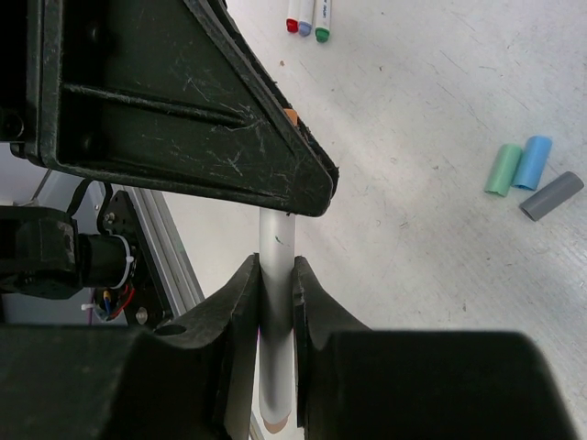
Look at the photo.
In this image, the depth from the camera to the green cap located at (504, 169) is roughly 0.214 m.
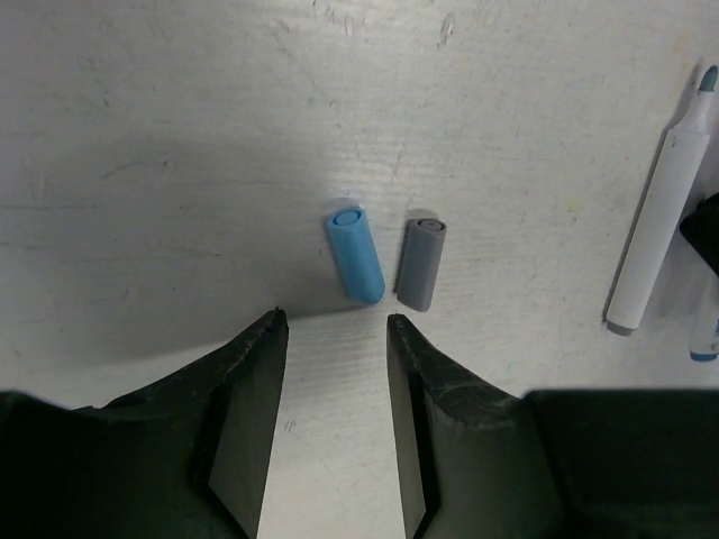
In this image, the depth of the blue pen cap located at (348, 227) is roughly 0.130 m.
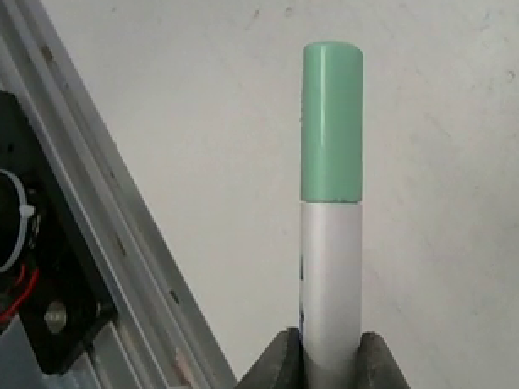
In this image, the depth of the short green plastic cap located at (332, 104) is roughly 0.125 m.
